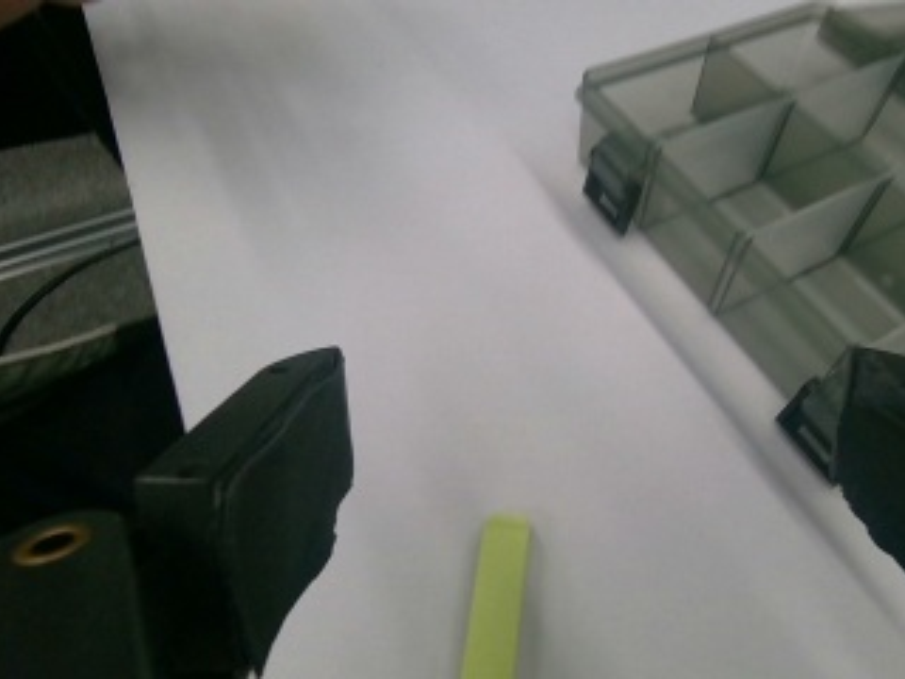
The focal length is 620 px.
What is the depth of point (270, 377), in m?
0.09
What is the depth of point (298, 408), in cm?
7.7
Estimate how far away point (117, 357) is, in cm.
31.1
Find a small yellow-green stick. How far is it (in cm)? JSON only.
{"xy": [499, 601], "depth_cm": 16.3}
